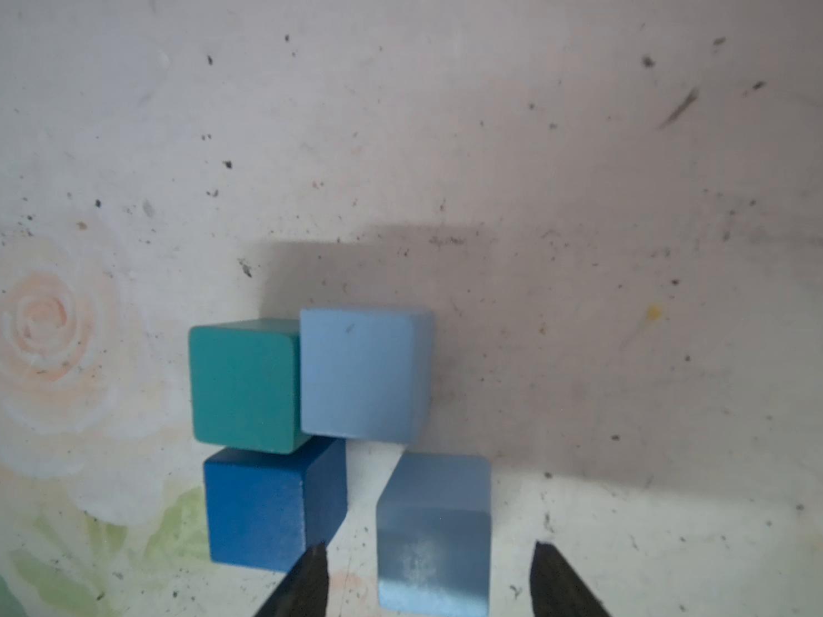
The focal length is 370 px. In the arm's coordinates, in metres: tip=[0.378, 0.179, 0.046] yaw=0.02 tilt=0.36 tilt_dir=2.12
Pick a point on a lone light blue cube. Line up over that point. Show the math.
Lone light blue cube: pixel (435, 503)
Where the gripper would land: (426, 563)
Offset right in the picture: about 0.001 m
Offset up in the picture: about 0.014 m
Picture right, in the arm's axes = (cos(yaw), sin(yaw)) = (cos(0.02), sin(0.02)) = (1.000, 0.020)
Picture up, in the arm's axes = (-sin(yaw), cos(yaw)) = (-0.020, 1.000)
Move = offset right * picture right + offset up * picture up = 0.001 * (1.000, 0.020) + 0.014 * (-0.020, 1.000) = (0.001, 0.014) m
Goal = tip + move = (0.378, 0.179) + (0.001, 0.014) = (0.379, 0.193) m
Distance to move = sqrt(0.001^2 + 0.014^2) = 0.014 m
Lined up before moving (within 0.02 m)? 0.014 < 0.02, so yes
